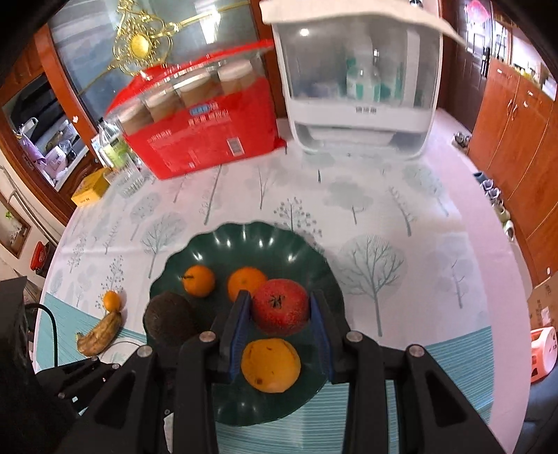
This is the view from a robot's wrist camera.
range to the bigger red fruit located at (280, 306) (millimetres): 107
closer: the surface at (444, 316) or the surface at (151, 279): surface at (444, 316)
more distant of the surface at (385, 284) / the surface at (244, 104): surface at (244, 104)
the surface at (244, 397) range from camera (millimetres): 173
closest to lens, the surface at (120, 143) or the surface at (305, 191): surface at (305, 191)
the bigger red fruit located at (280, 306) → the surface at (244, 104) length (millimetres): 311
